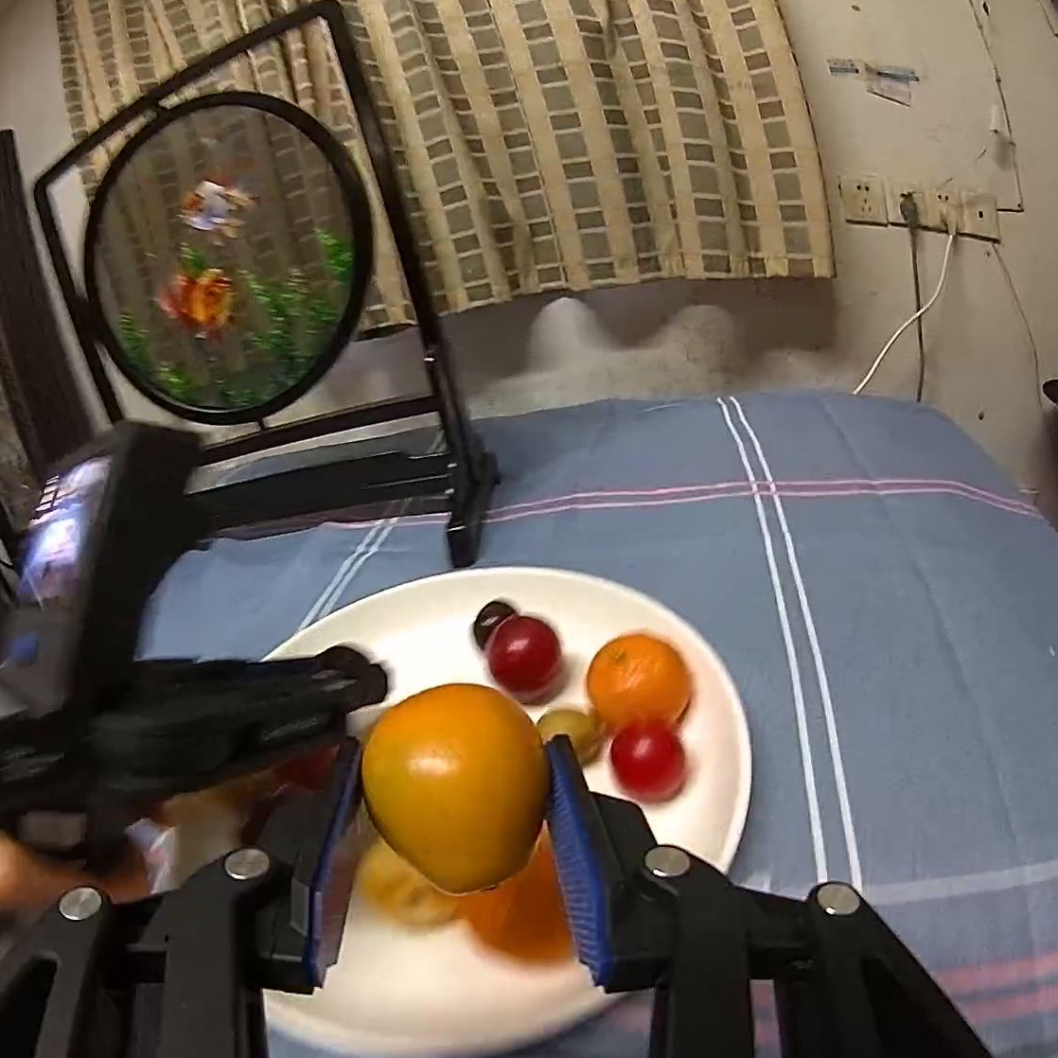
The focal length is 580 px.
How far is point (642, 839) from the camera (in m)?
0.084
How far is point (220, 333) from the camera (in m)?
0.424
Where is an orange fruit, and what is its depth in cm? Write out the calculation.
Location: (638, 677)
Endpoints: (586, 685), (689, 674)
Size in the image = √((689 − 586)² + (685 − 674)²) = 104 px
Physical size ≈ 4.4 cm
Depth = focal length × physical size ÷ size in the image = 580 × 4.4 ÷ 104 = 24.5 cm
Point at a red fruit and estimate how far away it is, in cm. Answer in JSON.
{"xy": [648, 758], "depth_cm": 20.4}
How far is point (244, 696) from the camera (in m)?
0.148
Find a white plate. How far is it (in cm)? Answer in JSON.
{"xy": [401, 994], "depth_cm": 17.4}
